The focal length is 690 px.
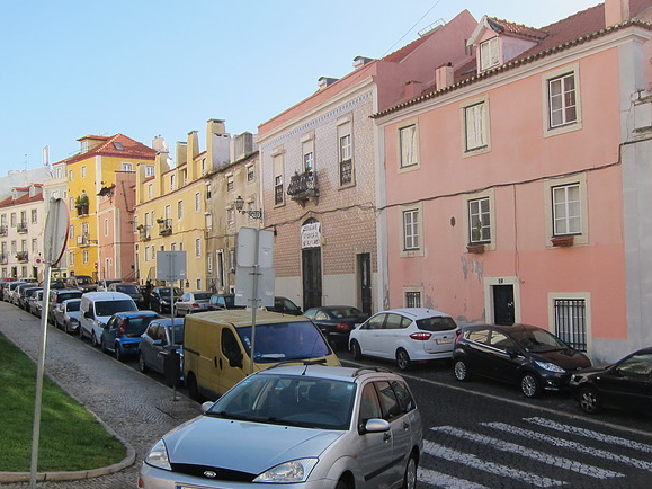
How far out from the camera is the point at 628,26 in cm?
1635

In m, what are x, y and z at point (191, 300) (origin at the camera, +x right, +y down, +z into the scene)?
(-6.36, 2.66, 33.12)

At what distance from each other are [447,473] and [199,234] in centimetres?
3836

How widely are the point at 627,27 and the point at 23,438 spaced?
15481mm

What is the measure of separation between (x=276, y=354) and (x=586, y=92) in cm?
1096

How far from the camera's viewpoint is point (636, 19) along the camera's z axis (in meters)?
16.6

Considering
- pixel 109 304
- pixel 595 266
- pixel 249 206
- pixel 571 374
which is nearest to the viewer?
pixel 571 374

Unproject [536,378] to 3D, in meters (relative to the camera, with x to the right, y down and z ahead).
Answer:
(4.37, 2.77, 13.98)

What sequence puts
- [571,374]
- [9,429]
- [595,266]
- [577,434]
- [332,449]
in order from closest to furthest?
[332,449] < [9,429] < [577,434] < [571,374] < [595,266]

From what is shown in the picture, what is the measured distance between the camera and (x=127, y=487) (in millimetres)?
7692

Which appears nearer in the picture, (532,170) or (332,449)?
(332,449)

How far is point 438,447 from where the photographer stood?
9963mm

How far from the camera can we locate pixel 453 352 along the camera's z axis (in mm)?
17068

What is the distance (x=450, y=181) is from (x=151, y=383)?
1142 centimetres

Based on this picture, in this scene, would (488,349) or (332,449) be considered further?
(488,349)

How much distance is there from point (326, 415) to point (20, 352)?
1452cm

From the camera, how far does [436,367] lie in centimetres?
1844

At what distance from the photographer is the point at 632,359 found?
12.2 metres

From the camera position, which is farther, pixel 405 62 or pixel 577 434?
pixel 405 62

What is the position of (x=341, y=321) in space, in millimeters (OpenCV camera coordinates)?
(524, 2538, 22554)

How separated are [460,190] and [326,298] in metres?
9.92

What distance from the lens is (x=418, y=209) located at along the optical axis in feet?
77.6

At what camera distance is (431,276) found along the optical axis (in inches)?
904
